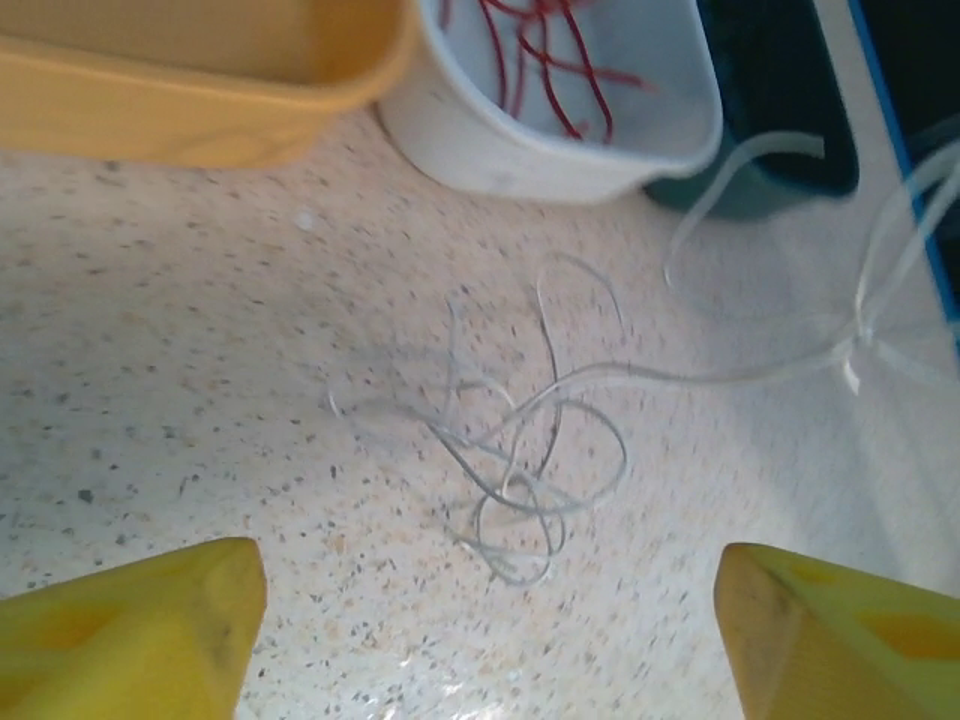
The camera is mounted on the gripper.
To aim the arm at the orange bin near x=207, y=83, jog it 2.8 in left and 2.7 in up.
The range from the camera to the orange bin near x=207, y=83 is 5.6 in.
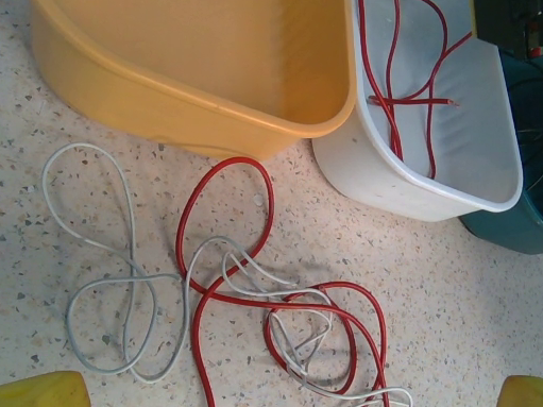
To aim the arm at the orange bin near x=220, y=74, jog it 1.8 in left and 2.0 in up.
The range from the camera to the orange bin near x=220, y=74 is 10.2 in.
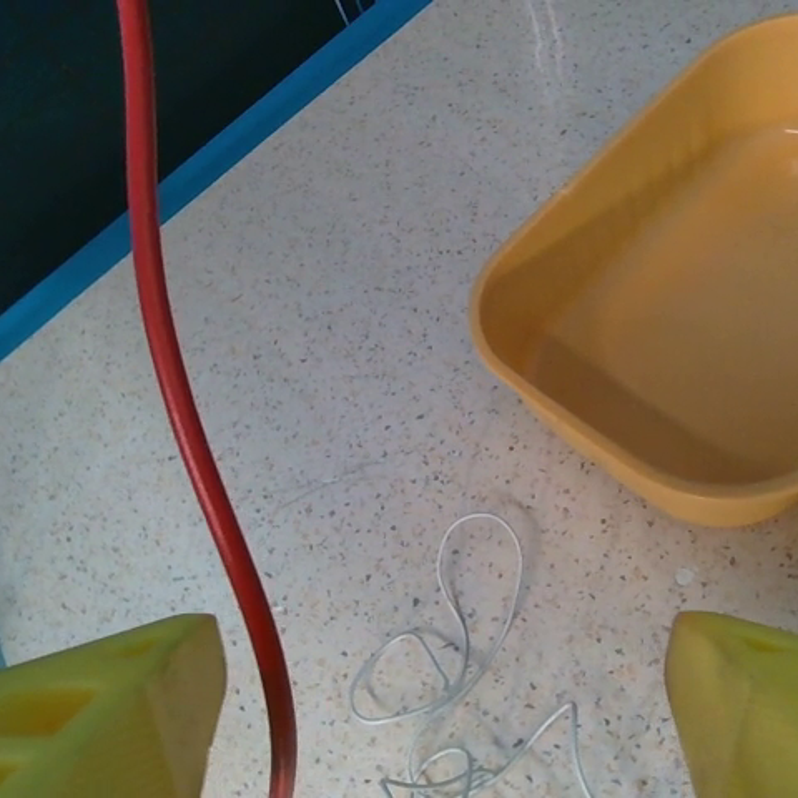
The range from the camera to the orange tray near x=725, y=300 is 12.5 in.
